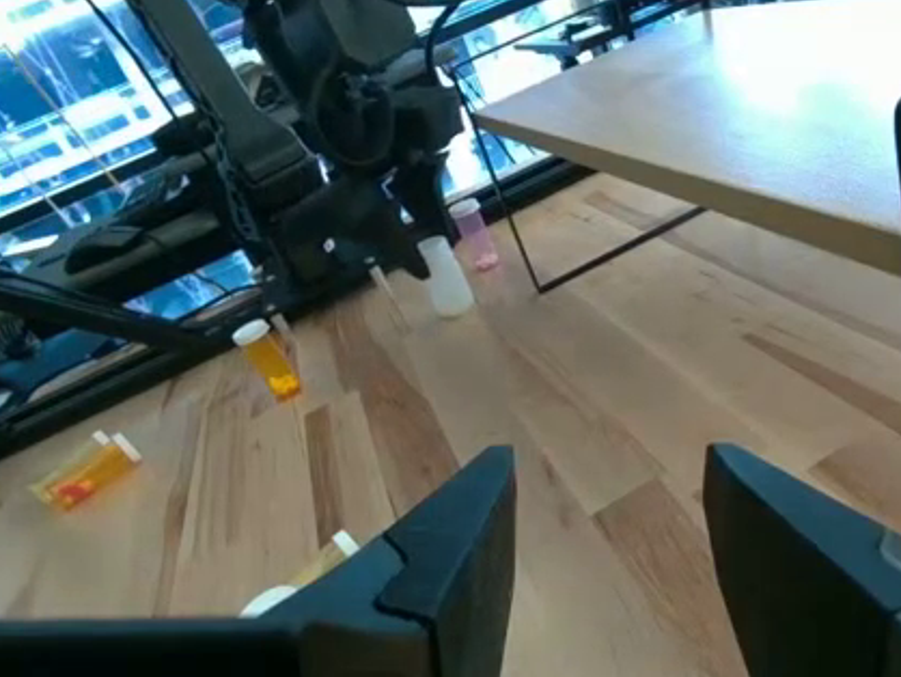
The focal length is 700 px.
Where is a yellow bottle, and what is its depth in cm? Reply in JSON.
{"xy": [255, 339], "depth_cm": 54.2}
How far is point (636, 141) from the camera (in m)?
0.287
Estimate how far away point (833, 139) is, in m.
0.219
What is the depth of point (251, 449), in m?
0.503
